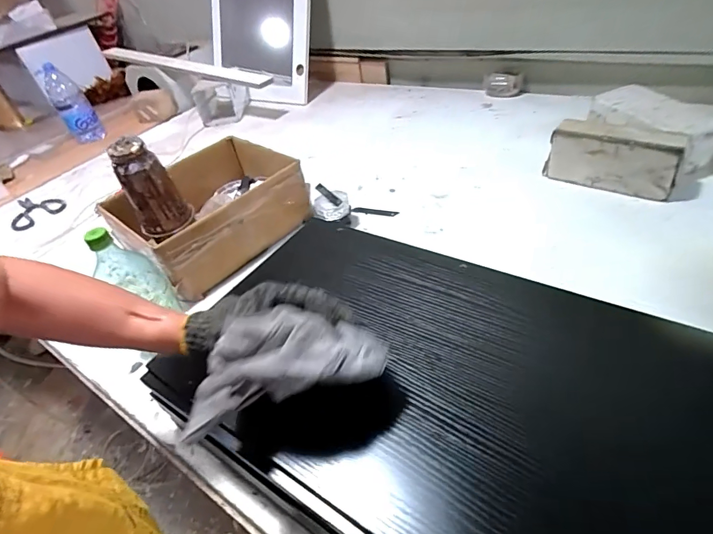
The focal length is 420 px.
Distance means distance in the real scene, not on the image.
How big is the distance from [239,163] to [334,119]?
0.477 m

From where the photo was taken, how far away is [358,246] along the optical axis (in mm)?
568

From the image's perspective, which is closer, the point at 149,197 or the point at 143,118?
the point at 149,197

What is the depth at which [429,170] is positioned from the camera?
0.948 m

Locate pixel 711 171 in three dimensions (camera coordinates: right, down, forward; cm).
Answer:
(66.4, -17.9, 78.6)

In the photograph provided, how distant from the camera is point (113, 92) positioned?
6.134ft

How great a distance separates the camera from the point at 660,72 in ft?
3.548

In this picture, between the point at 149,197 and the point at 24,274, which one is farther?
the point at 149,197

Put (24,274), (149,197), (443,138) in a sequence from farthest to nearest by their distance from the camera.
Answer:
(443,138) → (149,197) → (24,274)

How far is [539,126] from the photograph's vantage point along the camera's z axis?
998 millimetres

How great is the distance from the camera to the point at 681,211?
717mm

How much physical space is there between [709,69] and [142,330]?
4.432 feet

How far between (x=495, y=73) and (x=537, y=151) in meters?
0.441

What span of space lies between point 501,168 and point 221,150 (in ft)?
2.008

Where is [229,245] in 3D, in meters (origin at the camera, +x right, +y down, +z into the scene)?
(-0.224, -0.039, 0.742)

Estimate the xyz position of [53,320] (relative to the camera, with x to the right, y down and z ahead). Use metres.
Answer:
(-0.281, 0.050, 0.390)

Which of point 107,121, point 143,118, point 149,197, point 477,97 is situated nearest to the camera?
point 149,197

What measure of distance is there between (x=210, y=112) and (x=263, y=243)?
3.045 feet

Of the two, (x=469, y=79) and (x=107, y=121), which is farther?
(x=107, y=121)

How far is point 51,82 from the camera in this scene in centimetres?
143.4

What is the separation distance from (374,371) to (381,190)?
1.979 feet

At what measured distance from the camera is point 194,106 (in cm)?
148.6

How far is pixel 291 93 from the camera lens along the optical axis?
154.9 centimetres
